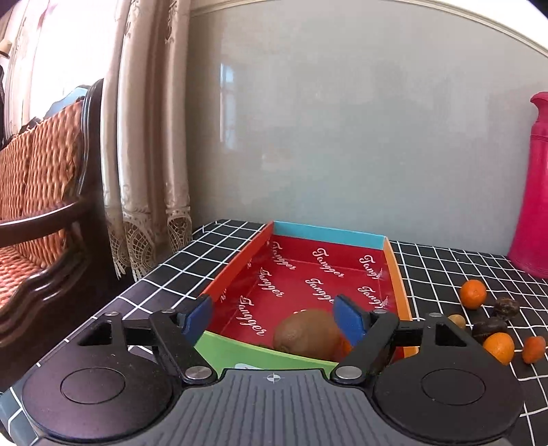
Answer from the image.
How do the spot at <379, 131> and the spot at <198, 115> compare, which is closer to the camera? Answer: That's the spot at <379, 131>.
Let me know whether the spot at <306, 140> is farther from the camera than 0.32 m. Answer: yes
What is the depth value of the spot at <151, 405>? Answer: I'd say 0.04 m.
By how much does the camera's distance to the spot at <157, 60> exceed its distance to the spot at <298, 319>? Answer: Just about 0.23 m.
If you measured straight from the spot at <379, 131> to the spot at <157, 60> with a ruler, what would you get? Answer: Just about 0.50 m.
